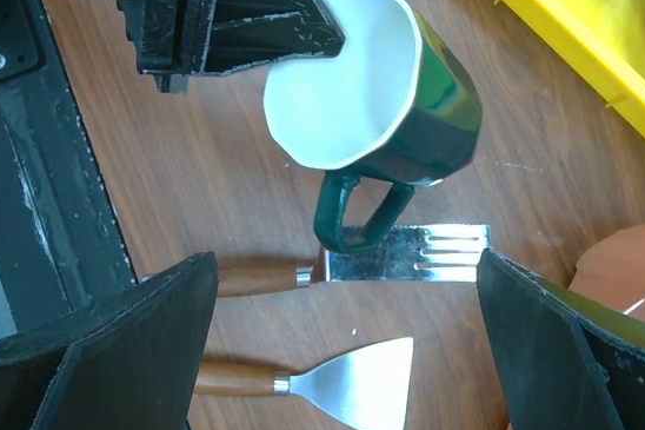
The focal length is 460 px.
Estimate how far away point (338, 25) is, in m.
0.215
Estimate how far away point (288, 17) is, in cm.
19.5
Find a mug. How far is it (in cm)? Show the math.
Location: (399, 140)
Opposite edges: (300, 164), (439, 37)
Apparent size = √((439 − 300)² + (164 − 37)²) = 188 px
Physical size ≈ 8.3 cm
Depth = focal length × physical size ÷ apparent size = 460 × 8.3 ÷ 188 = 20.3 cm
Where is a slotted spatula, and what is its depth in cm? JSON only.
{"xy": [430, 252], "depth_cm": 38.6}
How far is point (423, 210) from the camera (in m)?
0.387
